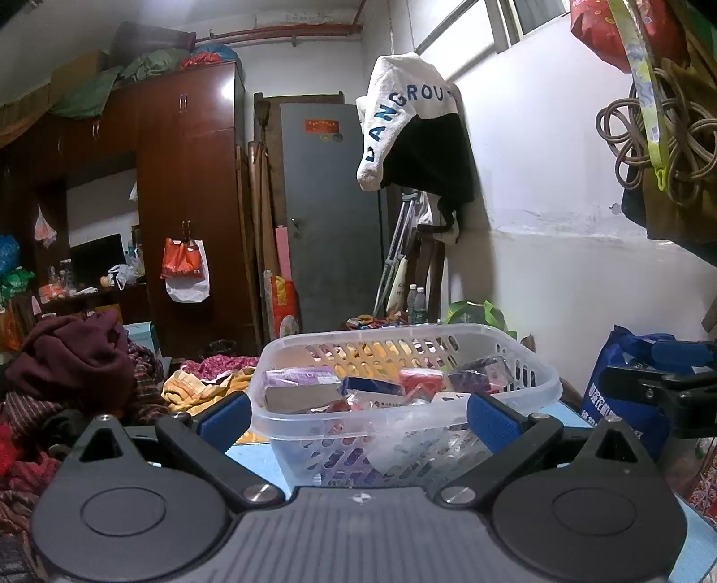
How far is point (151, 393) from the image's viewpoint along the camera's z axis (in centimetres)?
82.9

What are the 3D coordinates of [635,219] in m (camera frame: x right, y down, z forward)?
(0.480, -0.171, 0.409)

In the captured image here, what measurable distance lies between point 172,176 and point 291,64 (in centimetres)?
152.6

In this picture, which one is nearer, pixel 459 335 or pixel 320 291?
pixel 459 335

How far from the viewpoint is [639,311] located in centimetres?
57.8

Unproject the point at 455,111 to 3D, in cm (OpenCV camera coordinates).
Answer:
(42.1, -89.2, 119.7)

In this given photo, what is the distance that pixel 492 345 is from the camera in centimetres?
40.0

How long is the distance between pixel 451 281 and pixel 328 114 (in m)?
1.800

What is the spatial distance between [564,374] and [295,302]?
6.971 ft

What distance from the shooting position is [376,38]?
1949mm

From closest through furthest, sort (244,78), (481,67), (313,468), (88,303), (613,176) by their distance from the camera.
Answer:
1. (313,468)
2. (613,176)
3. (481,67)
4. (88,303)
5. (244,78)

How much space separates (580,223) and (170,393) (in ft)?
4.704

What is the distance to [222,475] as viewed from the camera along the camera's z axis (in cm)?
6.7

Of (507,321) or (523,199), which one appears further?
(507,321)

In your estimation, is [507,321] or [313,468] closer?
[313,468]

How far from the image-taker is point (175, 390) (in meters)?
1.056

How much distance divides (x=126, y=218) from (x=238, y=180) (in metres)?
1.257

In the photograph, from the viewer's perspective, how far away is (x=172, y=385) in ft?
3.569

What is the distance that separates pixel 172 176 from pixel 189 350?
1.288m

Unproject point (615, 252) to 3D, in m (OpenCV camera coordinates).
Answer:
(0.637, -0.162, 0.636)

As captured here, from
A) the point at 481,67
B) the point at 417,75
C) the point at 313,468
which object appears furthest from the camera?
the point at 417,75

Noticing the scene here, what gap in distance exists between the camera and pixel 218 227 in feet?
6.983

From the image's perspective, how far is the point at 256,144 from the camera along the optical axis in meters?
2.417
